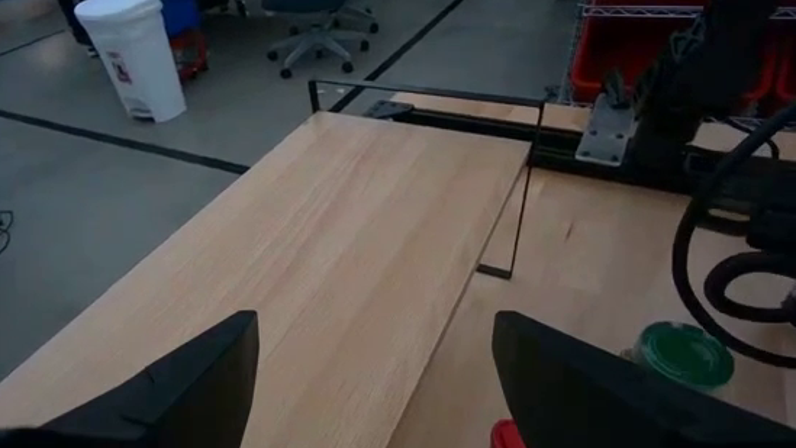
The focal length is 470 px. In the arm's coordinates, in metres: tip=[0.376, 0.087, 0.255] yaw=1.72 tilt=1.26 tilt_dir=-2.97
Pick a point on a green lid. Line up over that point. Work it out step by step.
Green lid: pixel (674, 348)
Where the gripper would land: below the picture
Error right in the picture ≈ 0.173 m
Error up in the picture ≈ 0.100 m
Picture right, in the arm's axes = (cos(yaw), sin(yaw)) = (cos(1.72), sin(1.72)) = (-0.149, 0.989)
Picture up, in the arm's axes = (-sin(yaw), cos(yaw)) = (-0.989, -0.149)
Move = error right * picture right + error up * picture up = 0.173 * (-0.149, 0.989) + 0.100 * (-0.989, -0.149) = (-0.125, 0.156) m
Goal = tip + move = (0.376, 0.087) + (-0.125, 0.156) = (0.251, 0.243) m
Distance to move = sqrt((-0.125)^2 + 0.156^2) = 0.200 m
Already lined up (within 0.02 m)? 0.200 >= 0.02, so no
